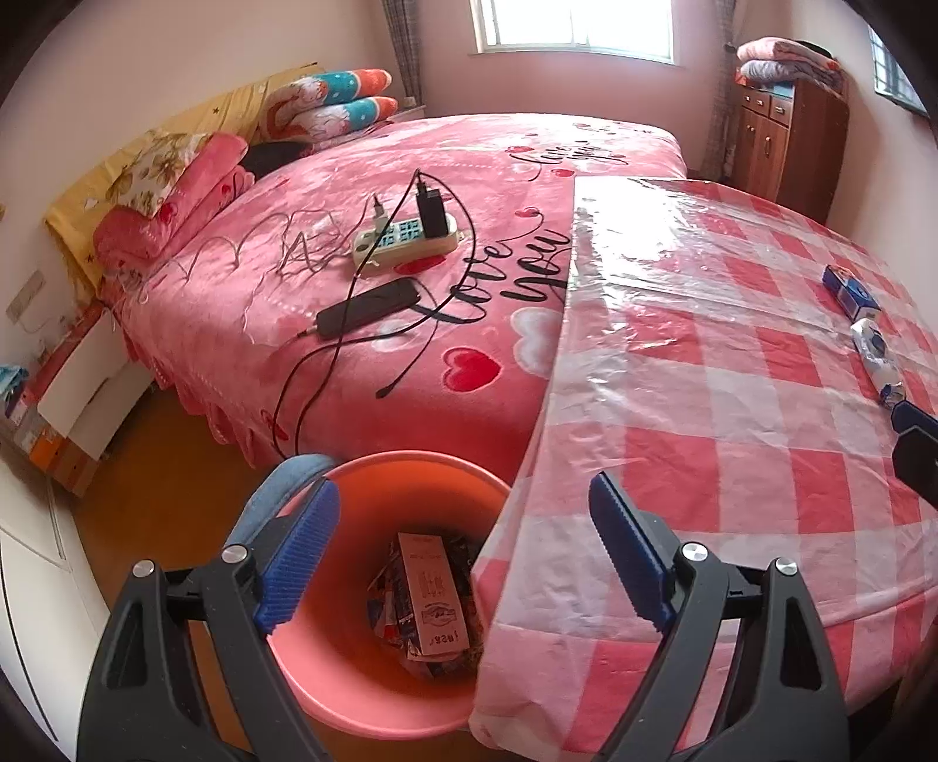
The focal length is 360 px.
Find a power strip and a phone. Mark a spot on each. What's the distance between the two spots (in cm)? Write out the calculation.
Power strip: at (402, 244), depth: about 51.1 cm
Phone: at (398, 295), depth: about 45.2 cm
Difference across the image: about 9.6 cm
Depth difference = 51.1 - 45.2 = 5.9 cm
Total distance = sqrt(difference across the image^2 + depth difference^2) = sqrt(9.6^2 + 5.9^2) = 11.3 cm
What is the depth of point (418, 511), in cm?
32.4
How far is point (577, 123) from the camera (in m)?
1.141
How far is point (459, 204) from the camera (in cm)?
63.1
